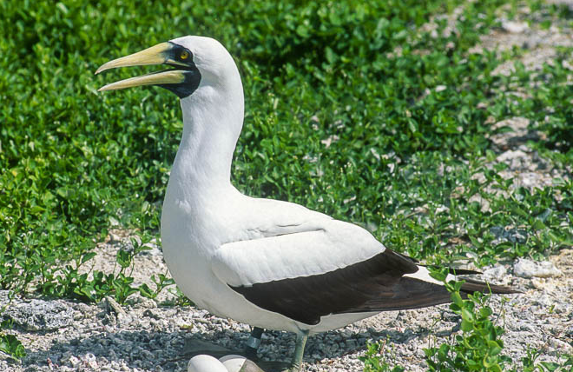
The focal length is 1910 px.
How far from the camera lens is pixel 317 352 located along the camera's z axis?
972cm

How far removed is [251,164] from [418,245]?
1.62 meters

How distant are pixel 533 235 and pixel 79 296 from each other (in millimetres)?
2828

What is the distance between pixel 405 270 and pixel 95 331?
164 centimetres

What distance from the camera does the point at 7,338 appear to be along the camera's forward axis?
9.25m

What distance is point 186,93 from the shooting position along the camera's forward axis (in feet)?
29.7

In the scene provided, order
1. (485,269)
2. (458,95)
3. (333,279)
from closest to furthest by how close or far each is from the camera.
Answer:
(333,279)
(485,269)
(458,95)

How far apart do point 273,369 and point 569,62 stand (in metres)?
7.44

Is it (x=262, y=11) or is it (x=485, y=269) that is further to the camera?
(x=262, y=11)

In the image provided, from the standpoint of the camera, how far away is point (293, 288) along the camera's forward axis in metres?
8.74

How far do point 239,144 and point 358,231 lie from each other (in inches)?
152

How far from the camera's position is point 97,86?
13.7 m

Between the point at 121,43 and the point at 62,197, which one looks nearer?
the point at 62,197

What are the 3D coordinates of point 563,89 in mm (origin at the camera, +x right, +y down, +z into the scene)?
(2046, -714, 14101)

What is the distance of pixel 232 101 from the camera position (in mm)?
9069

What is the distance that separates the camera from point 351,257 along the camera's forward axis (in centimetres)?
920

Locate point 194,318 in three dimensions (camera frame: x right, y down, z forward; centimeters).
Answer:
(-50, 71, 1023)

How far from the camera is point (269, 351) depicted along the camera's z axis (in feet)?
32.3

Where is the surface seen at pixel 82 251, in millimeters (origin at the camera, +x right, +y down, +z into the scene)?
(-1173, 376, 10932)

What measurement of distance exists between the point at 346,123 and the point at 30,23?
11.4 feet

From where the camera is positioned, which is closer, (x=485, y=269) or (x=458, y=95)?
(x=485, y=269)

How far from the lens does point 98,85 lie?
13809mm

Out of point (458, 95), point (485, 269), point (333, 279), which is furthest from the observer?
point (458, 95)
